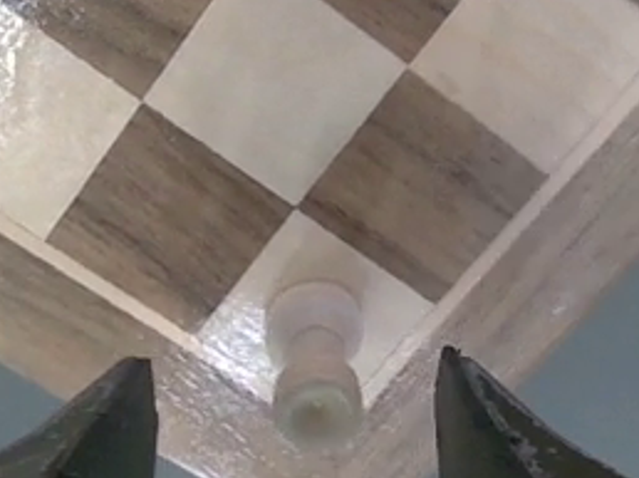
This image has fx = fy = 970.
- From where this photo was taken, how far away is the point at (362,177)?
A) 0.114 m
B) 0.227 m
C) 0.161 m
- C) 0.161 m
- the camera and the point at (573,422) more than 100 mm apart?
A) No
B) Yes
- B) Yes
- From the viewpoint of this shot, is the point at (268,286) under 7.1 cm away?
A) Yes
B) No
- B) No
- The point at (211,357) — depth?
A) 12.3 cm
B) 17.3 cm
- B) 17.3 cm
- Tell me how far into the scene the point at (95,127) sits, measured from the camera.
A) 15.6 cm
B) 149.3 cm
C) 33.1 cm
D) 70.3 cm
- A) 15.6 cm
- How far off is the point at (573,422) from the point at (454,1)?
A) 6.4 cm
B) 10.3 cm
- B) 10.3 cm
